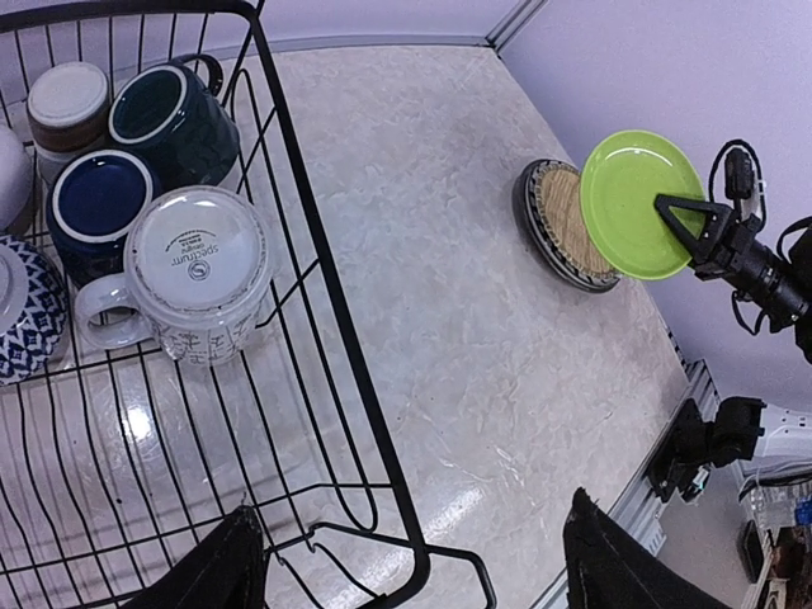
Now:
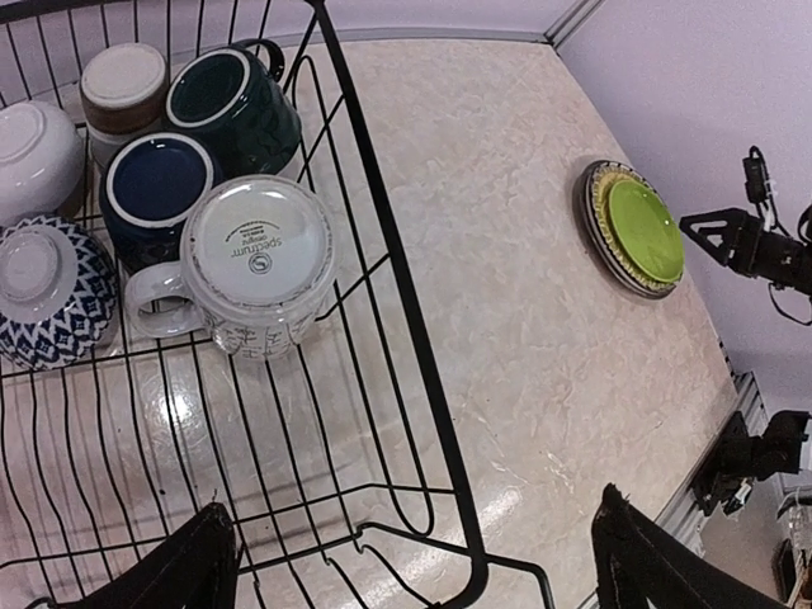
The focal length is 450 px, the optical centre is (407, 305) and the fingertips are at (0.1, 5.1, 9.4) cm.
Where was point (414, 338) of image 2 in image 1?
[345, 340]
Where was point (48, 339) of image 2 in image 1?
[3, 355]
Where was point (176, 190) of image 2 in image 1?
[119, 205]
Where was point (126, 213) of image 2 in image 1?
[71, 230]
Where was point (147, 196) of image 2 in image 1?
[91, 211]
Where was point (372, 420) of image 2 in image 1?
[315, 423]
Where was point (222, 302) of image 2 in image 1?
[165, 308]
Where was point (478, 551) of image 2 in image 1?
[419, 542]
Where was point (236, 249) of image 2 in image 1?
[176, 257]
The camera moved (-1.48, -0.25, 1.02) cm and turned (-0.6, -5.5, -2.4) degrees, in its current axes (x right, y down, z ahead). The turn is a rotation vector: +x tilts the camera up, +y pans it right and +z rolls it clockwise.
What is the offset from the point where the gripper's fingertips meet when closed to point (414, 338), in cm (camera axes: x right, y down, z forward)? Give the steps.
In image 1: (345, 340)
Lens distortion: small
Corrected for the turn = (345, 340) rotated by (0.6, 5.5, 2.4) degrees = (387, 333)
Shift in x = 387 - 414 = -27 px
Pixels from centre = 387 - 407 = -20 px
Depth = (focal length × move right - pixels from centre × move ahead) / shift = (450 × (-1.48) - (-20) × 1.02) / (-27) = (-666 - (-20.4)) / (-27) = -645.6 / (-27) = 23.9 cm
Right of the camera = (x - centre x) × depth / focal length = (414 - 407) × 23.9 / 450 = 0.4 cm
Down from the camera = (y - centre y) × depth / focal length = (338 - 305) × 23.9 / 450 = 1.8 cm
Offset = (right, down, depth) - fingertips = (0.4, 1.8, 23.9) - (0.1, 5.1, 9.4) = (0.3, -3.3, 14.5) cm
Is that point where the fingertips would close? no
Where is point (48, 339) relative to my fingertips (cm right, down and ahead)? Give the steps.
In image 1: (3, 355)
Lens distortion: too large to triangulate
Depth ≈ 22.5 cm
Right of the camera ≈ -23.2 cm
Down from the camera ≈ 2.2 cm
Offset = (right, down, depth) - fingertips = (-23.2, 2.2, 22.5) - (0.1, 5.1, 9.4) = (-23.3, -2.9, 13.1) cm
Is that point where the fingertips would close? no
